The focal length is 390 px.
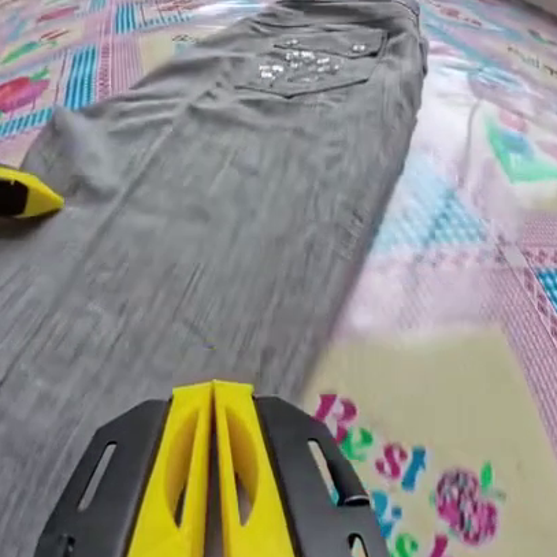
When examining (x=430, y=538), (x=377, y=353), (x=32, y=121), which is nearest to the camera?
(x=430, y=538)

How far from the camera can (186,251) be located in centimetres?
21.2

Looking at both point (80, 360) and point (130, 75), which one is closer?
point (80, 360)

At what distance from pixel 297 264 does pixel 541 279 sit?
0.164m

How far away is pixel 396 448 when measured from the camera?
15.7 cm

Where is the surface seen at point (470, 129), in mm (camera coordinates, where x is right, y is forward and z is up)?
(178, 345, 147)

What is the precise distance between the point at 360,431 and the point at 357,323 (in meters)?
0.057

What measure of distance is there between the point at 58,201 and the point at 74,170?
36mm

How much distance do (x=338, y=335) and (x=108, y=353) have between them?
0.113m

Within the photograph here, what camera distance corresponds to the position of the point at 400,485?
0.147m

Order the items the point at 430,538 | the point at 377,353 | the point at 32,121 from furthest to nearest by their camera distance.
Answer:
the point at 32,121
the point at 377,353
the point at 430,538

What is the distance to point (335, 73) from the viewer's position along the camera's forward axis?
349 mm

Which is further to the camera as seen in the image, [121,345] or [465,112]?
[465,112]

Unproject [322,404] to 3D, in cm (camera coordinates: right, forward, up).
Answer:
(2.1, 16.9, -5.5)

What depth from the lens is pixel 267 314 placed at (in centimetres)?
19.3

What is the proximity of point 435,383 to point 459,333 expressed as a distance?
36 mm

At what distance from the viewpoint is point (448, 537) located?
0.133 m

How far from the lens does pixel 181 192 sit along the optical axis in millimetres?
240

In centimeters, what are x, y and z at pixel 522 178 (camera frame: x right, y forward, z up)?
(20.6, 30.6, 9.7)

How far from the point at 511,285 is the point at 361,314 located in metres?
0.106

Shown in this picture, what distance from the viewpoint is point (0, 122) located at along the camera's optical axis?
0.359m

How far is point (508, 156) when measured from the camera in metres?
0.326

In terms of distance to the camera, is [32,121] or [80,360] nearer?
[80,360]
